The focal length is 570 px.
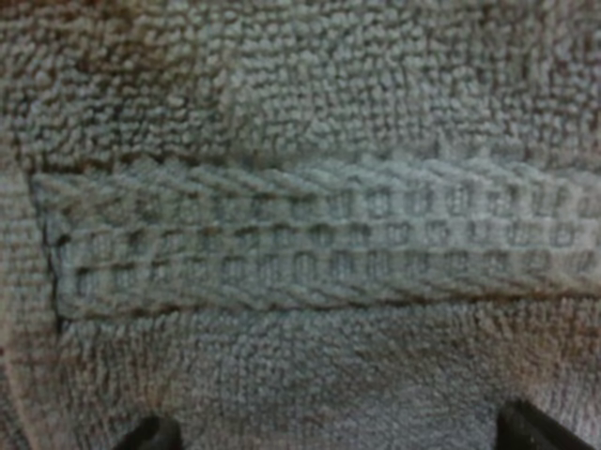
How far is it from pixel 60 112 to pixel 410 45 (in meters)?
0.058

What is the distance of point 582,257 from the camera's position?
0.103m

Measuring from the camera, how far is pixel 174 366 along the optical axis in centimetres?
10.4

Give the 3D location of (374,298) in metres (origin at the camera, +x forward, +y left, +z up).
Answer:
(0.103, -0.011, -0.012)

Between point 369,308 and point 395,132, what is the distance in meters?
0.032

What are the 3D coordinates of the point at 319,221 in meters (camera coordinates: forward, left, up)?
(0.100, -0.001, 0.002)

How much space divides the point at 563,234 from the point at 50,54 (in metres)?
0.091

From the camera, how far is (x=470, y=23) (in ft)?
0.310

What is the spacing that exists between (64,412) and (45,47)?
63 mm

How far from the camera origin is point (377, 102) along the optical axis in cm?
9.7

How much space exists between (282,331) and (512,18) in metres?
0.066

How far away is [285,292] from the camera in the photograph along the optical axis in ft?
0.334

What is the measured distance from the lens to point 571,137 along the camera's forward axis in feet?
0.324

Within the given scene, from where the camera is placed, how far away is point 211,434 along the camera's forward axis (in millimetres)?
106

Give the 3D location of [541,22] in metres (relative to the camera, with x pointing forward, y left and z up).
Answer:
(0.095, -0.038, 0.035)

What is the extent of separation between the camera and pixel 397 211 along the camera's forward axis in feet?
0.328

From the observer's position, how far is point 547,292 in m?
0.105

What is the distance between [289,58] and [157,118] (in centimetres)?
2.4
